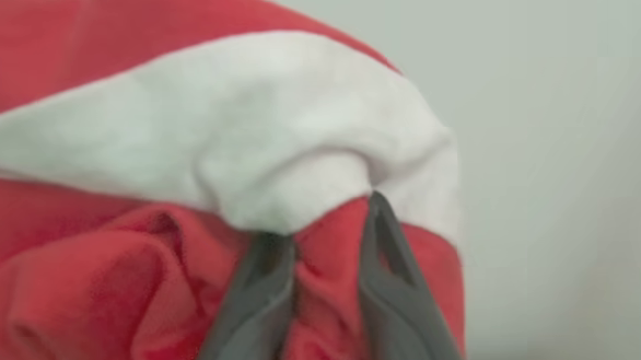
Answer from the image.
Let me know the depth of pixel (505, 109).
58.4 centimeters.
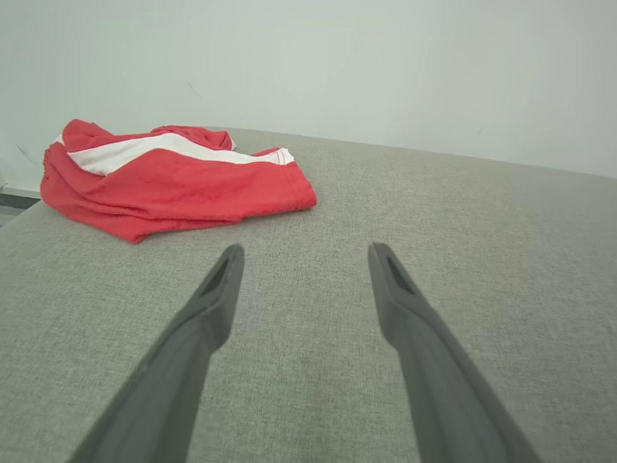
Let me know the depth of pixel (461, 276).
23.2 centimeters.
